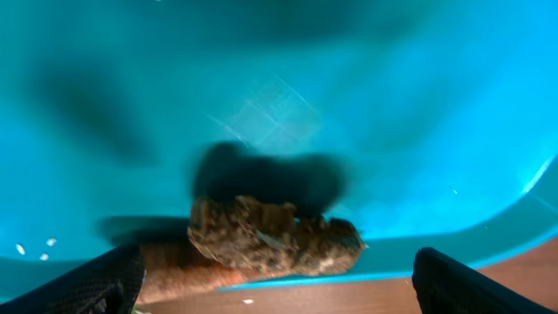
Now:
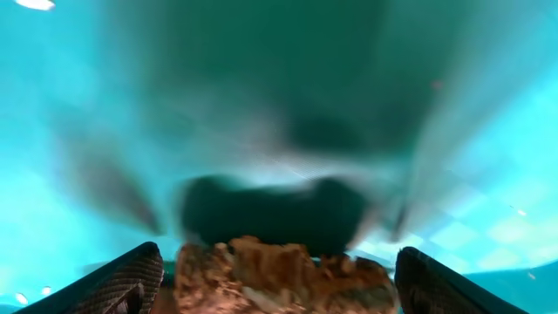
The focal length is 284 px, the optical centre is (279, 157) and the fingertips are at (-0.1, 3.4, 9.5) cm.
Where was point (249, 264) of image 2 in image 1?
[254, 216]
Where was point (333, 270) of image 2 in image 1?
[313, 227]
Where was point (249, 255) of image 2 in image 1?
[254, 208]
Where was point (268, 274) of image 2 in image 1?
[269, 223]
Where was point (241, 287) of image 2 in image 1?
[255, 229]
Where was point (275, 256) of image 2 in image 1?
[275, 211]
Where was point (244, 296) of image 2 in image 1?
[256, 236]
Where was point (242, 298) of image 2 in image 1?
[255, 237]
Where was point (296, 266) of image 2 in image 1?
[290, 219]
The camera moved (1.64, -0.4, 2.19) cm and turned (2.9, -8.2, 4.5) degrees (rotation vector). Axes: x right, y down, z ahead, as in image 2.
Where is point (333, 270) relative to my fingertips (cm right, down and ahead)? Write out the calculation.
Same point in image 1: (313, 227)
Lens distortion: small
Without the rotation = (313, 227) rotated by (-2.9, 8.2, -4.5) degrees = (362, 240)
Disparity in y = 240 - 270 = -30 px
Pixels from centre = 240 - 157 = 83 px
Depth = (focal length * move down - pixels from centre * move ahead) / disparity = (284 * (-0.4) - 83 * 2.19) / (-30) = (-113.6 - 181.77) / (-30) = -295.37 / (-30) = 9.8 cm
Right of the camera = (x - centre x) * depth / focal length = (333 - 279) * 9.8 / 284 = 1.9 cm
Down from the camera = (y - centre y) * depth / focal length = (270 - 157) * 9.8 / 284 = 3.9 cm
From the fingertips = (right, down, depth) - fingertips = (1.9, 3.9, 9.8) - (-0.1, 3.4, 9.5) = (2.0, 0.5, 0.3) cm
Between the fingers? yes
